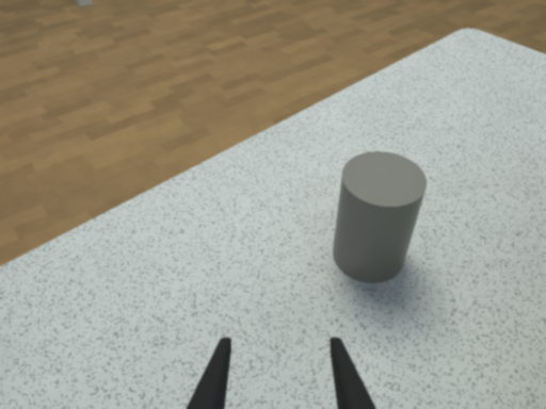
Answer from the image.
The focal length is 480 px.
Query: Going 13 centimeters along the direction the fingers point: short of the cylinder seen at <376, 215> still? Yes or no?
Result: no
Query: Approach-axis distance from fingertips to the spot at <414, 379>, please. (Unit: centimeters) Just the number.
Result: 6.7
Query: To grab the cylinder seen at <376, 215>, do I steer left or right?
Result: right
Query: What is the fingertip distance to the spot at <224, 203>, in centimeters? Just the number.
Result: 17.6
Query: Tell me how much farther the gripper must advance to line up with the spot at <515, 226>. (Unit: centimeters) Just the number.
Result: 15.4
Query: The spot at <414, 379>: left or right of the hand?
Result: right
